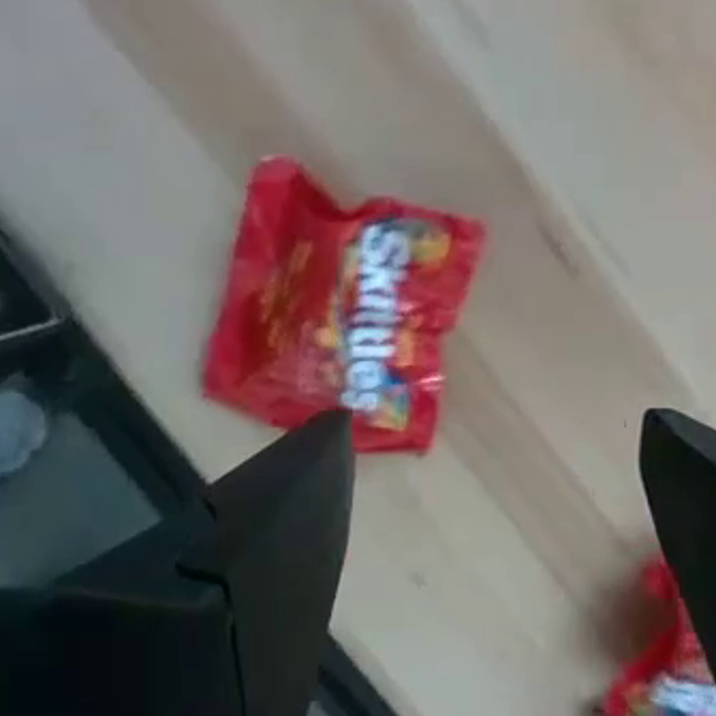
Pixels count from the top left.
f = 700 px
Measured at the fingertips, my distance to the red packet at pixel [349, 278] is 3.9 in.
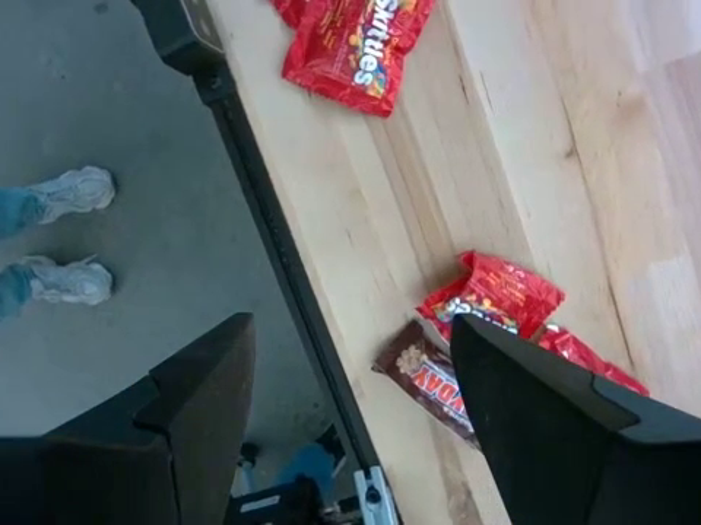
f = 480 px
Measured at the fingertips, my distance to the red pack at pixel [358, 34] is 8.9 in.
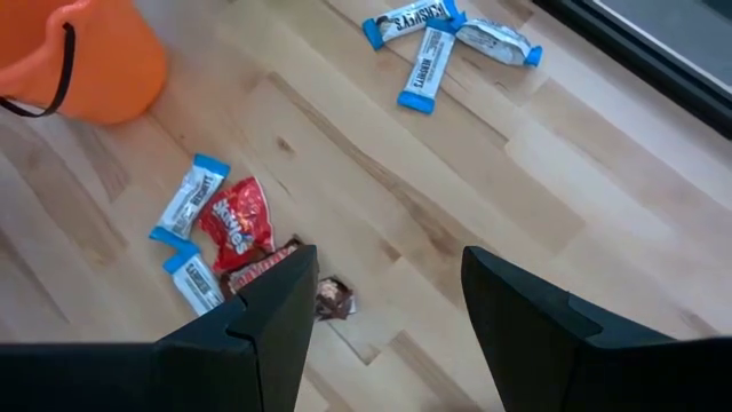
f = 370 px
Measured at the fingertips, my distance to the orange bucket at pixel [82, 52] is 11.9 in.
